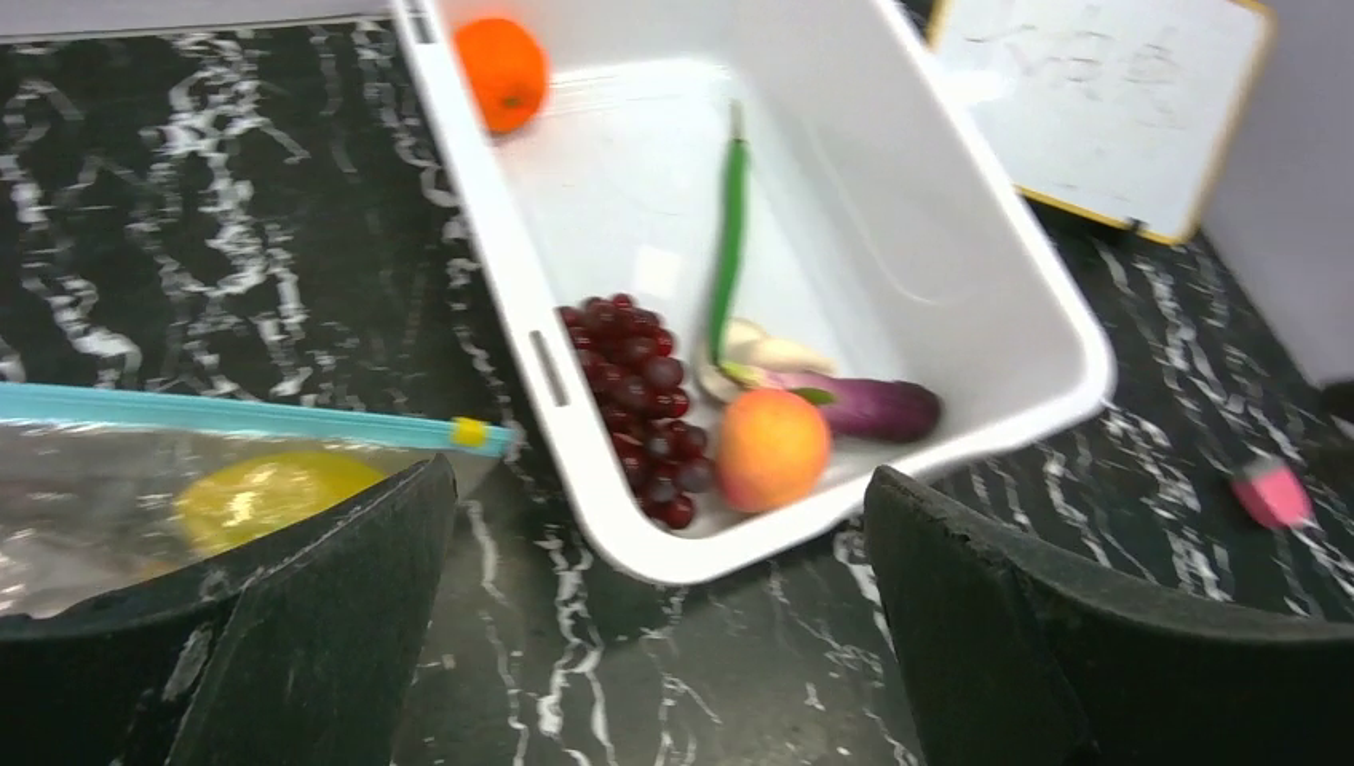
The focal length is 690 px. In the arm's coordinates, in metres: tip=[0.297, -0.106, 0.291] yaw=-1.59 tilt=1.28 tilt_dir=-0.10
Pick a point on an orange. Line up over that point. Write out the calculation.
Orange: pixel (505, 64)
Spot straight below the gripper: (530, 603)
Gap right in the picture ≈ -0.052 m
Gap up in the picture ≈ 0.343 m
Picture right, in the arm's axes = (cos(yaw), sin(yaw)) = (cos(-1.59), sin(-1.59)) = (-0.019, -1.000)
Picture up, in the arm's axes = (-sin(yaw), cos(yaw)) = (1.000, -0.019)
Move = gap right × picture right + gap up × picture up = -0.052 × (-0.019, -1.000) + 0.343 × (1.000, -0.019) = (0.344, 0.045) m
New position = tip + move = (0.297, -0.106) + (0.344, 0.045) = (0.641, -0.061) m
Distance to move = √(0.344² + 0.045²) = 0.347 m
Lined up before the move (within 0.02 m)? 0.347 ≥ 0.02, so no
